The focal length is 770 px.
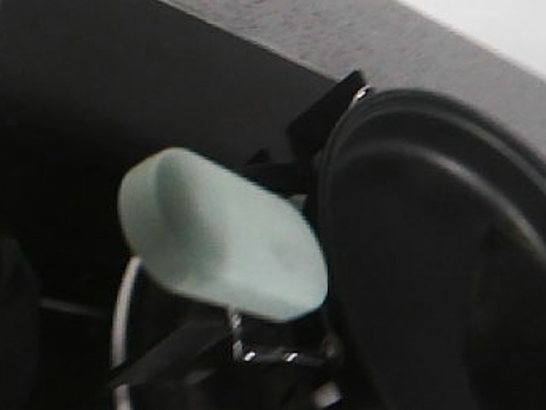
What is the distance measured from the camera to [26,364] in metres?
0.110

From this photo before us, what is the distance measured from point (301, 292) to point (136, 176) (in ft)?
0.164

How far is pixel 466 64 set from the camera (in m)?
0.515

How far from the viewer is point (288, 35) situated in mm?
411

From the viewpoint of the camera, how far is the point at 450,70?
1.634 feet

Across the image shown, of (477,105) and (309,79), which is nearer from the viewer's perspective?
(309,79)

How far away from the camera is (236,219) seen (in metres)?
0.168

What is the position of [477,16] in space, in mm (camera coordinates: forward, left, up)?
(519, -139, 128)

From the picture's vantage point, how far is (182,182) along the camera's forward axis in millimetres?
159

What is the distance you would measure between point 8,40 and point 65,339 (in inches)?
4.77

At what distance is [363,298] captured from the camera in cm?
24.9

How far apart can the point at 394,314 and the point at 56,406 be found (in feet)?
0.360

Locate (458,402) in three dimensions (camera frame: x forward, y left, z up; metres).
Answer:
(0.252, -0.058, -0.062)

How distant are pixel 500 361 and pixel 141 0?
289 millimetres

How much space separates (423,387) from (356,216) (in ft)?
0.192

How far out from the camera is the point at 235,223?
16.6cm

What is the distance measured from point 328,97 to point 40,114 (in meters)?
0.117

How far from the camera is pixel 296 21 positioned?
422 millimetres

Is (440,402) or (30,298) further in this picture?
(440,402)

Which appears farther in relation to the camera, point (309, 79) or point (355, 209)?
point (309, 79)

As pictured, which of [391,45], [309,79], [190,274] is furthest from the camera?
[391,45]

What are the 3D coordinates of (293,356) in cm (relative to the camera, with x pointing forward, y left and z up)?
(22.7, -0.6, -4.3)

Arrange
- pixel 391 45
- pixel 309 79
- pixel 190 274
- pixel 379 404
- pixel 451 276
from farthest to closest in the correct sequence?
1. pixel 391 45
2. pixel 309 79
3. pixel 451 276
4. pixel 379 404
5. pixel 190 274
